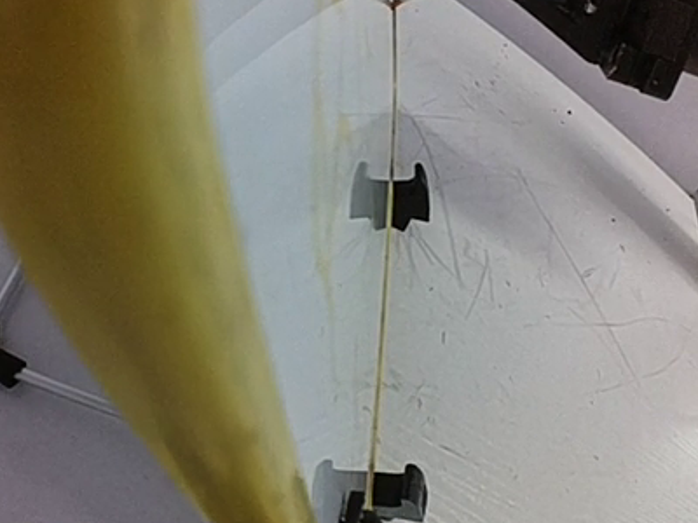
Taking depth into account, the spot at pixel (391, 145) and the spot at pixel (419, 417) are 174 millimeters apart.
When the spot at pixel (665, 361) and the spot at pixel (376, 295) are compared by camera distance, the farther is the spot at pixel (665, 361).
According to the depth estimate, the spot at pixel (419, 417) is 253 millimeters from the camera.
